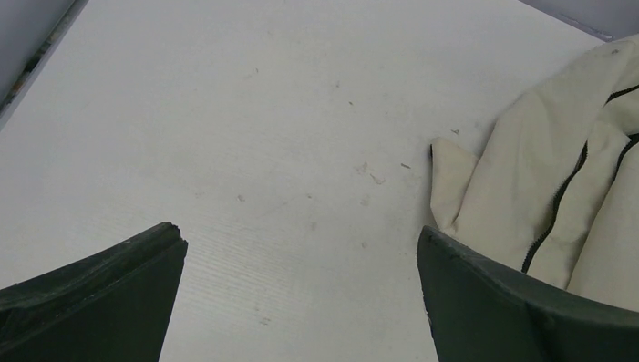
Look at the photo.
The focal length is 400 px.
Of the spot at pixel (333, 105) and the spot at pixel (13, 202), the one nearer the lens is the spot at pixel (13, 202).
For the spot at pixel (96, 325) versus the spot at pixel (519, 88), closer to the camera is the spot at pixel (96, 325).
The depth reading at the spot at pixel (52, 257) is 13.1 inches.
